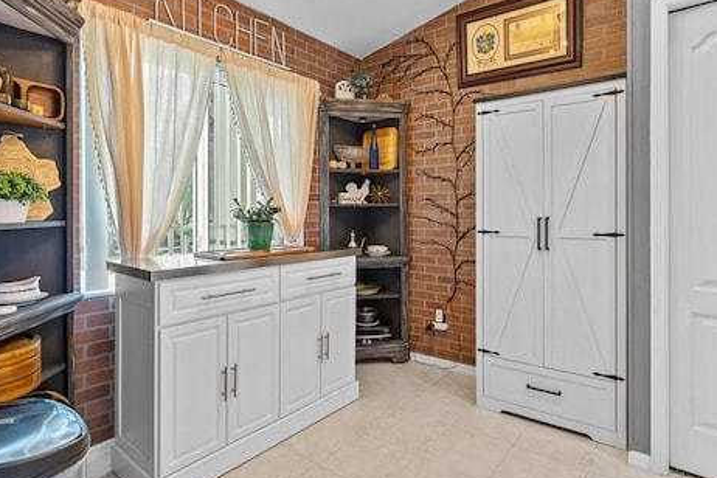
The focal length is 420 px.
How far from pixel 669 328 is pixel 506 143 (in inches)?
51.7

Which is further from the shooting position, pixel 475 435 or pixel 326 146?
pixel 326 146

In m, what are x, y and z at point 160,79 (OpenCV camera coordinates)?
(-1.08, -0.88, 2.36)

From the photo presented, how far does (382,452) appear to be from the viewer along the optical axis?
7.68 ft

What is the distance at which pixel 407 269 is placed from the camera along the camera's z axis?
366cm

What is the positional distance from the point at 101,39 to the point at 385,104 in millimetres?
2017

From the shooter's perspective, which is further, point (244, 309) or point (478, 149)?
point (478, 149)

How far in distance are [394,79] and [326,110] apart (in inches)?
28.4

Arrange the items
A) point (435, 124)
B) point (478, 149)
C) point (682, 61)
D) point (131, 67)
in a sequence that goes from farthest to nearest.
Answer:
point (435, 124) → point (478, 149) → point (131, 67) → point (682, 61)

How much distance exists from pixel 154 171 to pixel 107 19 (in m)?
0.77

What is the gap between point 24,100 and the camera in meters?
1.82

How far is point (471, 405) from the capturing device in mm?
2844

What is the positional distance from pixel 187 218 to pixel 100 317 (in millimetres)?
721

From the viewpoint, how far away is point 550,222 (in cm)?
242

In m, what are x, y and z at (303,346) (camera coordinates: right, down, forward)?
(-0.32, 0.63, 2.61)

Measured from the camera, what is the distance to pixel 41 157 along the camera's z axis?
6.57ft

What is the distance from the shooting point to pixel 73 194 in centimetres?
211

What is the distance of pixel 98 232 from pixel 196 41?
124 cm

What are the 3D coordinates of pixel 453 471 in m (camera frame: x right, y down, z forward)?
(0.48, 1.14, 2.15)

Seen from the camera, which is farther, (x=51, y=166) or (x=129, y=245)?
(x=129, y=245)

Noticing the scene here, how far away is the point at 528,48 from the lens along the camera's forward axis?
9.54ft

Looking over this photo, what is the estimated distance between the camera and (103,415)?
2332mm

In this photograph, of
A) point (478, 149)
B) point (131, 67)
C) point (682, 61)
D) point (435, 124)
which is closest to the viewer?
point (682, 61)
